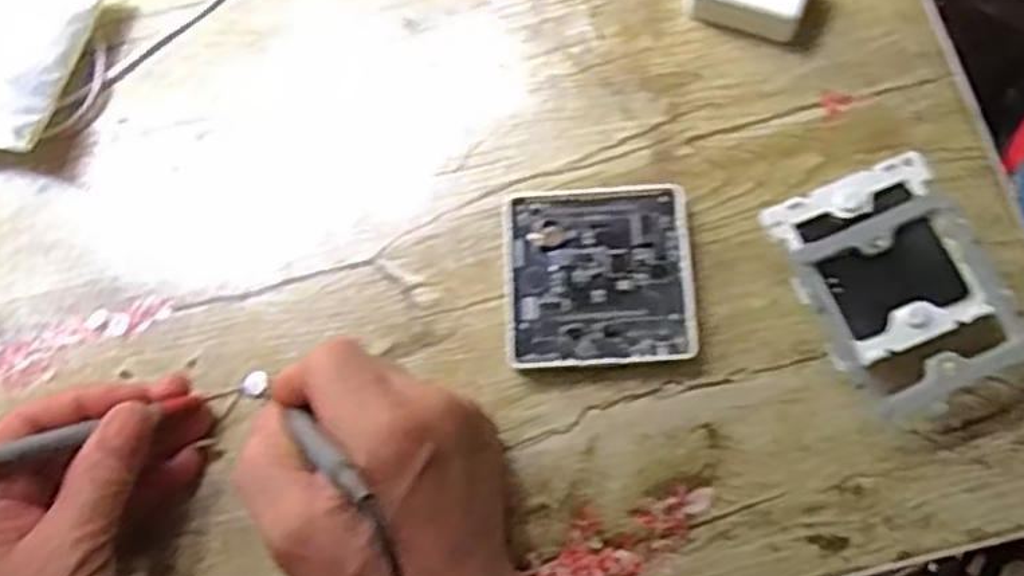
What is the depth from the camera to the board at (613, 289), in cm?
41.0
